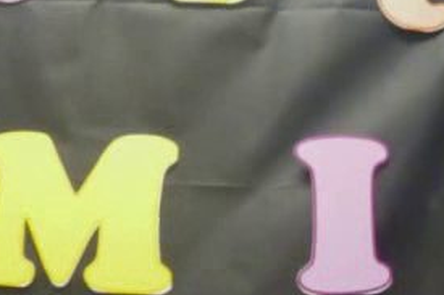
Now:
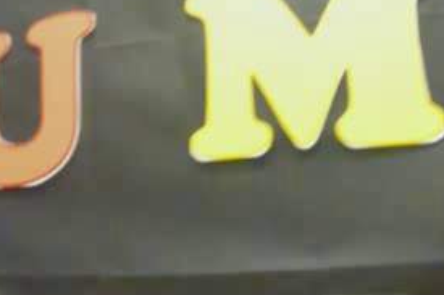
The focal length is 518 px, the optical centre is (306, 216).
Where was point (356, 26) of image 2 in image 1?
[111, 190]
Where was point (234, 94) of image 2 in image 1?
[10, 233]
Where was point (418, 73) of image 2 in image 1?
[154, 237]
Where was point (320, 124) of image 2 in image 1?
[72, 269]
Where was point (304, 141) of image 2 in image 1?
[58, 280]
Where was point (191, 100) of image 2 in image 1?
out of view
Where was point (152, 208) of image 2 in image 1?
out of view
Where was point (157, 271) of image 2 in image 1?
out of view
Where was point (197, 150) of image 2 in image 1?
out of view
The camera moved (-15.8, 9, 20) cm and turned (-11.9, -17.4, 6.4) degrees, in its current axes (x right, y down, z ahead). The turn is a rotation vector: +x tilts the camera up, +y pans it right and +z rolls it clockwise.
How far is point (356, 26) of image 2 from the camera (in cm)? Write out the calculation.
In image 1: (111, 190)
Lens distortion: too large to triangulate
Depth ≈ 69.3 cm
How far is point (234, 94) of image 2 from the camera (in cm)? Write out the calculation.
In image 1: (10, 233)
Lens distortion: too large to triangulate
Depth ≈ 71.0 cm
